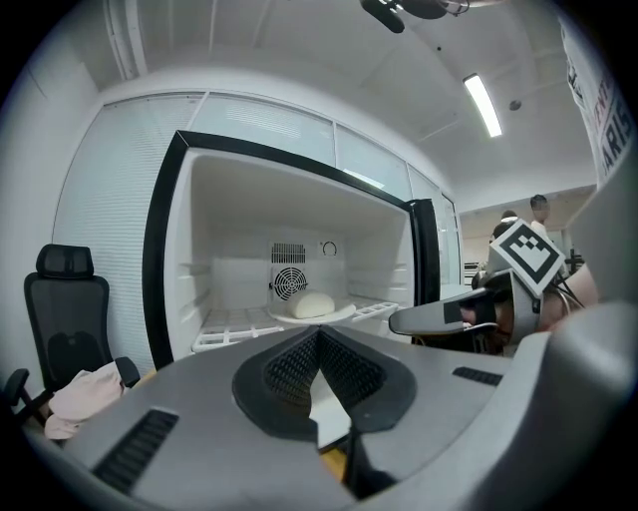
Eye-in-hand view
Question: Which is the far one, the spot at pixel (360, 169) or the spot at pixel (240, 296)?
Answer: The spot at pixel (360, 169).

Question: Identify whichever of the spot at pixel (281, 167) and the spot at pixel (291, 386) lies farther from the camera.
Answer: The spot at pixel (281, 167).

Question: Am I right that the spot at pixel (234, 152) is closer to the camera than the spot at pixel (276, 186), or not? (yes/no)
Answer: Yes.

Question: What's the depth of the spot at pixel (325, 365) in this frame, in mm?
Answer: About 93 mm.

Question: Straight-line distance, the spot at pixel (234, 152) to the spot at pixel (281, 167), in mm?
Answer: About 51 mm.

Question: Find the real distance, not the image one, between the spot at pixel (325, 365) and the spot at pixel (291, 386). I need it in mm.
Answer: About 31 mm.

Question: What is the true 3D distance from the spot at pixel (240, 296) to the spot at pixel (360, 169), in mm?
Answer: About 1306 mm.

